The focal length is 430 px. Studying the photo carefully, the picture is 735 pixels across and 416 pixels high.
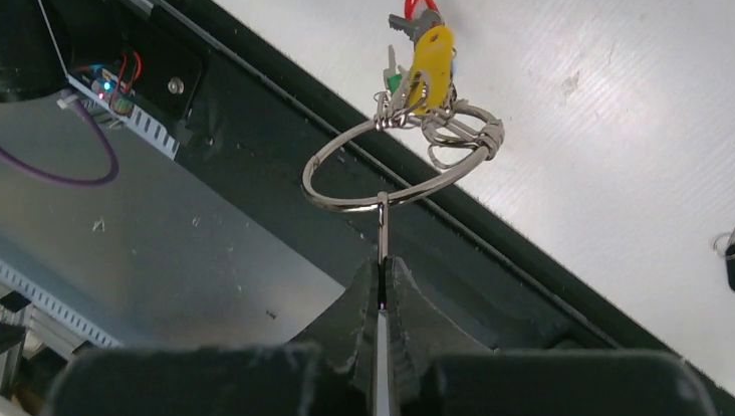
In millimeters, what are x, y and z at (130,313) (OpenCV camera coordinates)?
(-315, 139, 586)

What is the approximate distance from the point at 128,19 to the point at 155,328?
385 millimetres

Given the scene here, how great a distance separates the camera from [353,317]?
88 mm

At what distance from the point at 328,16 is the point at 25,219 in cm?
49.3

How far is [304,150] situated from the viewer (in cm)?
39.9

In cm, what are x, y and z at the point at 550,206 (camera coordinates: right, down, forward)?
(15.1, -0.1, 35.0)

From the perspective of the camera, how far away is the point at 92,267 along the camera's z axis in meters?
0.567

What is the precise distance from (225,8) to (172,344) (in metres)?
0.437

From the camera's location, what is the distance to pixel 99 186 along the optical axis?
1.642 ft

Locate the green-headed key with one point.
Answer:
(394, 81)

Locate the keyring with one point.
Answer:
[349,205]

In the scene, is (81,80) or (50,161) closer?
(81,80)

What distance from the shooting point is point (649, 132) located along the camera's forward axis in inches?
11.93

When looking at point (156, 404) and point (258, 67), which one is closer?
point (156, 404)

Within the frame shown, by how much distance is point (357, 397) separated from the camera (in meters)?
0.047

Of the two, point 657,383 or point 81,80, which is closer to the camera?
point 657,383

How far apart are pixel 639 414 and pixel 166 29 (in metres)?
0.443

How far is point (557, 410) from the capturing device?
0.095 ft

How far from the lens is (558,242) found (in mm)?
361
